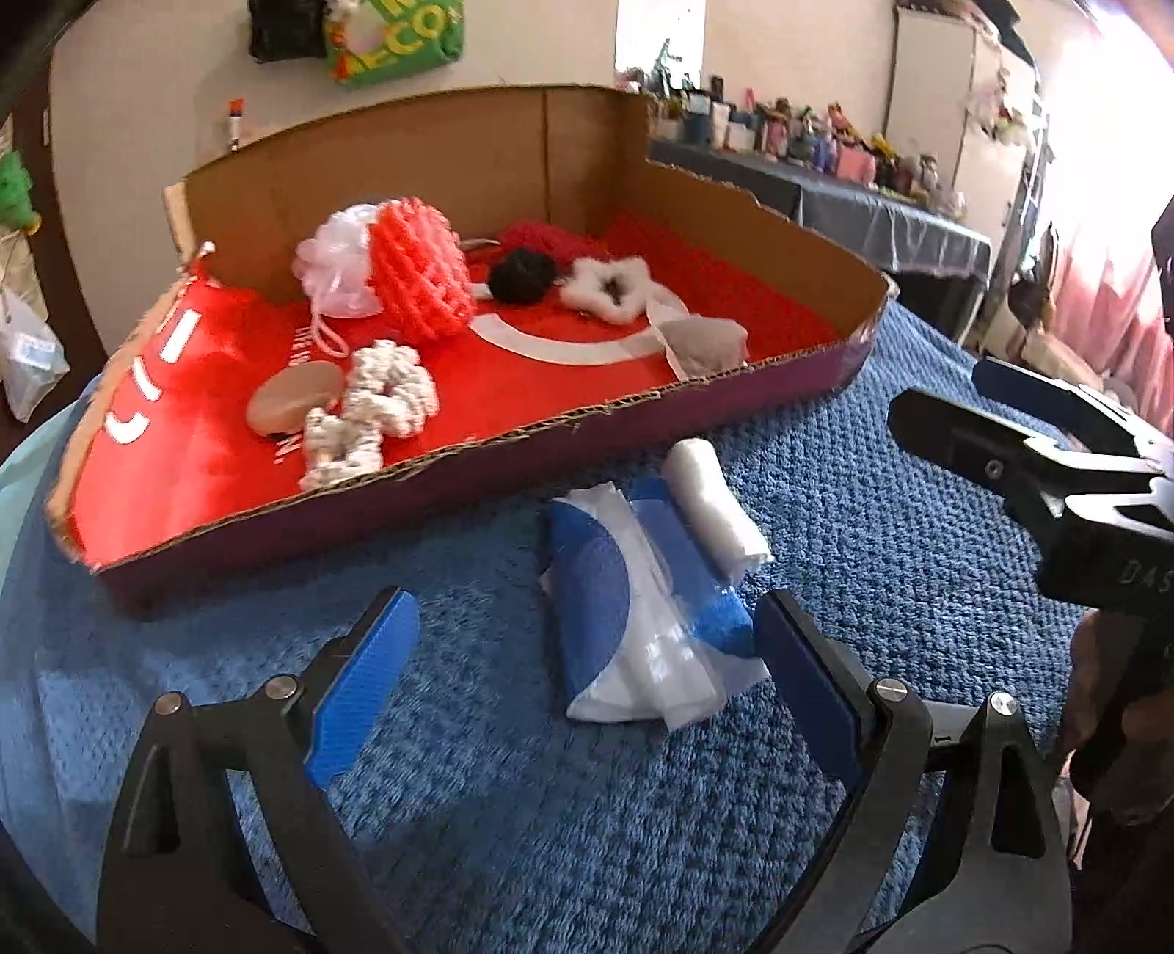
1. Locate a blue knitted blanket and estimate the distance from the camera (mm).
845,514, 161 mm
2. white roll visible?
yes
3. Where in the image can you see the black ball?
520,274
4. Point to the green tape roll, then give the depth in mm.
There isn't a green tape roll in this view.
